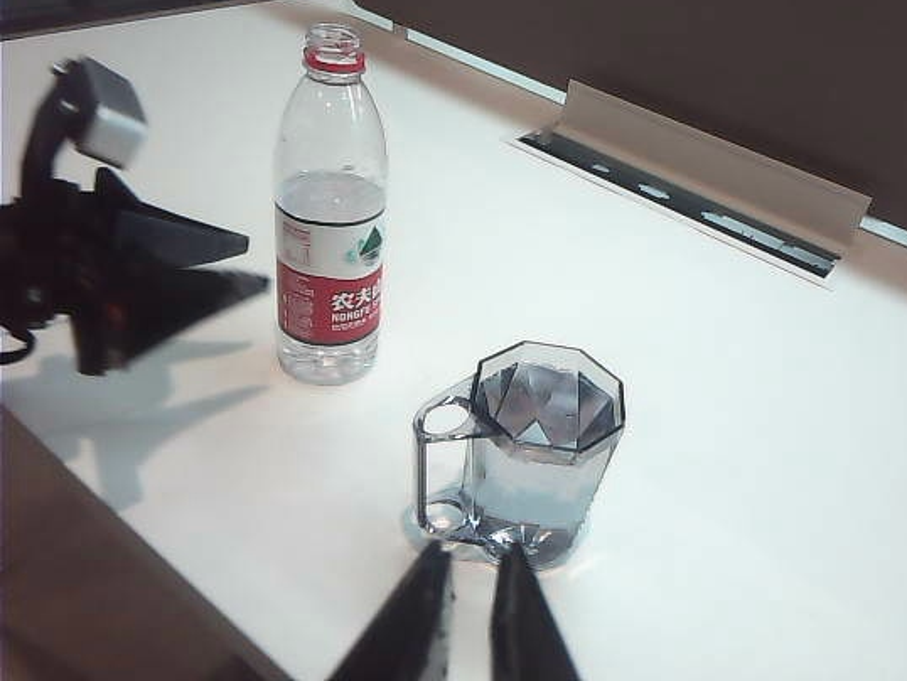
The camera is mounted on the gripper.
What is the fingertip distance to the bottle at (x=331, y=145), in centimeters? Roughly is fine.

About 35 cm.

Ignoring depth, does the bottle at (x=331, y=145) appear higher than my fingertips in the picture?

Yes.

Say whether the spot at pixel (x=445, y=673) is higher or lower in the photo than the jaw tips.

Lower.

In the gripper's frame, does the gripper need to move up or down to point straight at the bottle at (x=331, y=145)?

Down.

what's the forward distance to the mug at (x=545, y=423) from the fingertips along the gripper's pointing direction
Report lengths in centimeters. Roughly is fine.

About 25 cm.

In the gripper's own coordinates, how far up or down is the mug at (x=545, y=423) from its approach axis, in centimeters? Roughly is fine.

Down: 21 cm.

